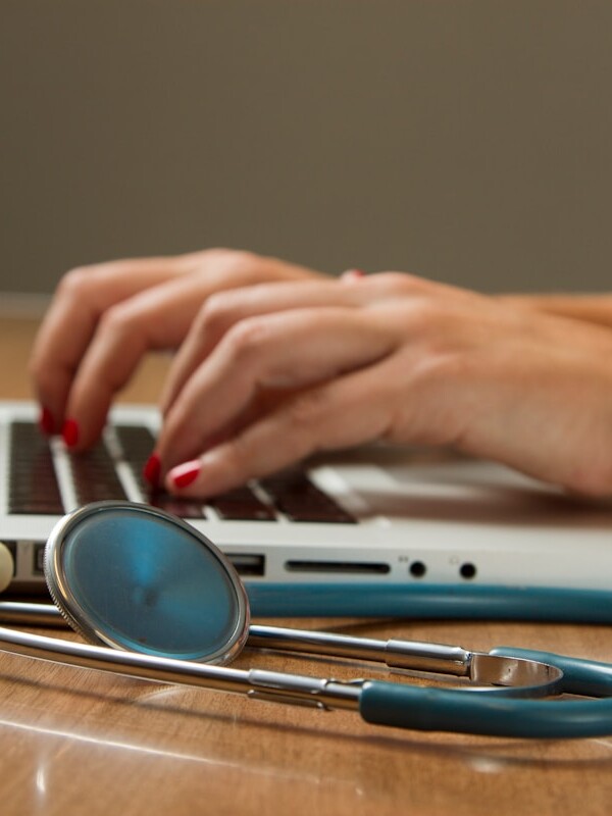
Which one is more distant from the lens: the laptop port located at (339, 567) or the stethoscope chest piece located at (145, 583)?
the laptop port
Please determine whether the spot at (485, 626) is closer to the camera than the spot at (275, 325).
yes
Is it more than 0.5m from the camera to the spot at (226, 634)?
no
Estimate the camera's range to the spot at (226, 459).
0.471m
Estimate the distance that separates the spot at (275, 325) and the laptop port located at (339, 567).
0.104m
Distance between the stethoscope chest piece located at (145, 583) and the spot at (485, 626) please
0.083m
